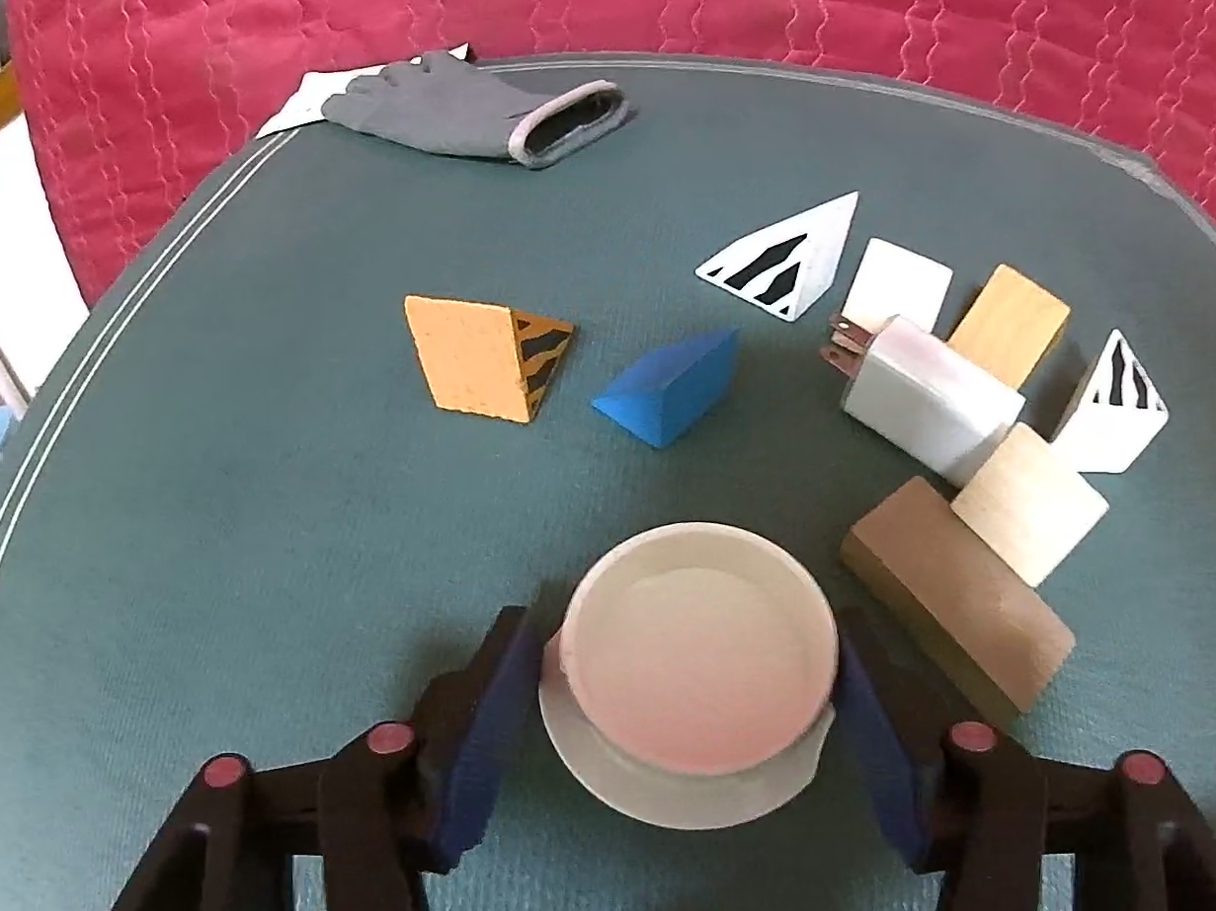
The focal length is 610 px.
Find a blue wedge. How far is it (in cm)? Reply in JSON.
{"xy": [669, 386], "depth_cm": 14.4}
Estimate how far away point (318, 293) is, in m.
0.197
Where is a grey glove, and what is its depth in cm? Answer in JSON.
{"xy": [476, 111], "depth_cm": 26.6}
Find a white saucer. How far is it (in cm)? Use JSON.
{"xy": [683, 793], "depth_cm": 10.1}
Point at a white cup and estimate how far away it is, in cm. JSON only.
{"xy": [698, 653], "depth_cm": 10.8}
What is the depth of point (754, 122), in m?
0.312
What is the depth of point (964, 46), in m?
0.391
